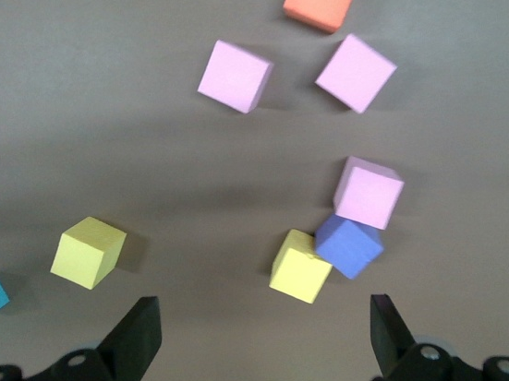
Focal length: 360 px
Q: How far must the arm move sideways so the gripper is aligned with the pink block located at <357, 72>?
A) 8.4 cm to the left B) 8.4 cm to the right
A: B) 8.4 cm to the right
Q: How far must the arm move sideways so the gripper is aligned with the yellow block located at <298, 273>?
A) 2.5 cm to the right B) 2.5 cm to the left
A: A) 2.5 cm to the right
Q: How far must the arm move sideways so the gripper is aligned with the pink cube located at <370, 187>?
A) 10.5 cm to the left B) 10.5 cm to the right
A: B) 10.5 cm to the right
Q: how far forward must the claw go to be level with the pink cube located at <370, 187>
A) 45.4 cm B) 24.5 cm
A: B) 24.5 cm
